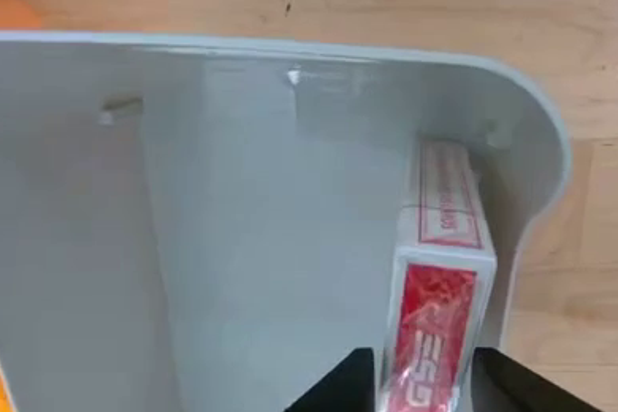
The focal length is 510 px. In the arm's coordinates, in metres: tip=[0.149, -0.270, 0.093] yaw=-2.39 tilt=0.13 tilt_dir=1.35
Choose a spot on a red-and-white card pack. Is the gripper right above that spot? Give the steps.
Red-and-white card pack: at (430, 355)
Spot straight below the gripper: (422, 366)
Offset right in the image ~ 0.000 m
Offset up in the image ~ 0.006 m
Image right, in the arm's axes = (cos(yaw), sin(yaw)) = (cos(-2.39), sin(-2.39)) = (-0.731, -0.683)
Image up, in the arm's axes = (-sin(yaw), cos(yaw)) = (0.683, -0.731)
Move = offset right * image right + offset up * image up = 0.000 * (-0.731, -0.683) + 0.006 * (0.683, -0.731) = (0.004, -0.004) m
New position = tip + move = (0.149, -0.270) + (0.004, -0.004) = (0.153, -0.274) m
Length of the move = sqrt(0.004**2 + (-0.004)**2) = 0.006 m
Lined up (within 0.02 m)? 0.006 < 0.02, so yes
